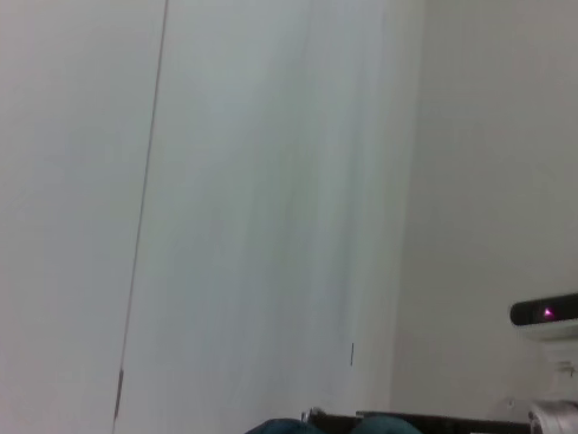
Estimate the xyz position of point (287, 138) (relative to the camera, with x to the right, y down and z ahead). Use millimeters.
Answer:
(-2, -110, 1013)

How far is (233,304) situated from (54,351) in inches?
12.88

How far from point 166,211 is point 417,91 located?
46.27 inches

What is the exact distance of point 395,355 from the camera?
1756 millimetres

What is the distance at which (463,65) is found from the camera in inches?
69.11

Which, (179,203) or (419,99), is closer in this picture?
(179,203)

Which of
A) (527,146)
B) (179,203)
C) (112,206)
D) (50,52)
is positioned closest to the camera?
(50,52)

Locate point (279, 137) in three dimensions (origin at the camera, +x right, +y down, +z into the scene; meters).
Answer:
(-0.013, -0.108, 0.981)

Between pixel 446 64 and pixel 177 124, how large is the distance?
1179 millimetres

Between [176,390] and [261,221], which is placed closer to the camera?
[176,390]

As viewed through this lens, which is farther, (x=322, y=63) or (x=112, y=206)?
(x=322, y=63)

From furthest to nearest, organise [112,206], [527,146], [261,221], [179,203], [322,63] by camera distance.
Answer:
[527,146] > [322,63] > [261,221] > [179,203] > [112,206]

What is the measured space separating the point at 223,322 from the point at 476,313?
3.255ft

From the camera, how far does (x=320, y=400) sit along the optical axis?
1.228 meters

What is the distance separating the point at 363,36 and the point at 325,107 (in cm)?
23.7

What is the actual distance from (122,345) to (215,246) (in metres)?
0.196

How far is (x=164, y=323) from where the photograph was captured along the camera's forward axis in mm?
738

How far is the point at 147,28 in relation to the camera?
0.673 m

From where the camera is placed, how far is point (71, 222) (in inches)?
23.24

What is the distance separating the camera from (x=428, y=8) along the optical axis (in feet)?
5.878

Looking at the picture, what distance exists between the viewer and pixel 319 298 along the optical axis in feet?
3.895

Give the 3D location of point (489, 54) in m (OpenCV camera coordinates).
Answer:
(0.475, -0.385, 1.738)

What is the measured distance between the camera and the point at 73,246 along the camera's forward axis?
595 mm
